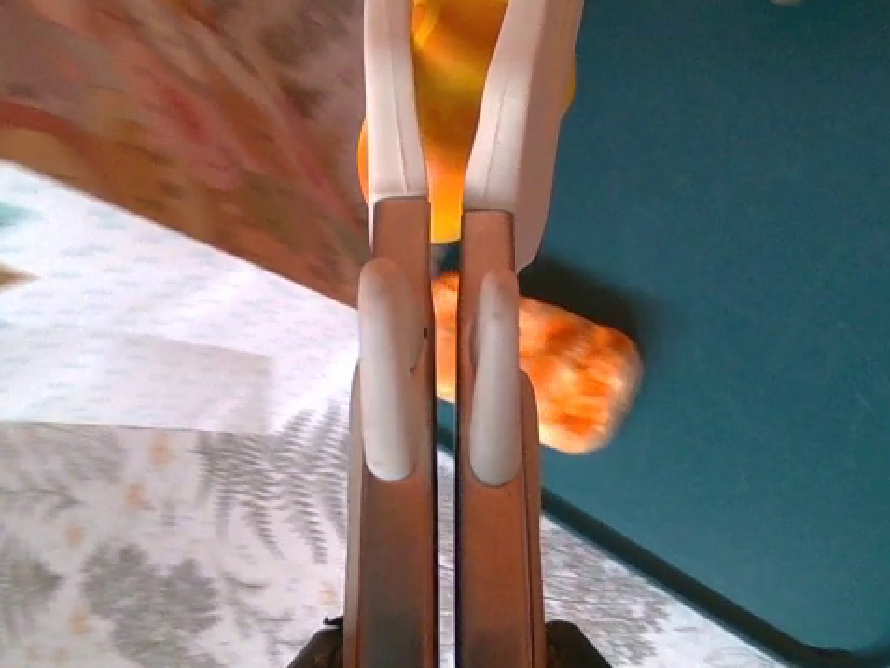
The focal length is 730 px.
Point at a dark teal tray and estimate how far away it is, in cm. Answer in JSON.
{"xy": [788, 191], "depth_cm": 32.1}
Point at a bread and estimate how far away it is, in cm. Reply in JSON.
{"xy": [581, 364], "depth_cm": 31.2}
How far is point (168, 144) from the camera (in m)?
0.259
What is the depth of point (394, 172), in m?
0.096
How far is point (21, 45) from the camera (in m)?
0.210
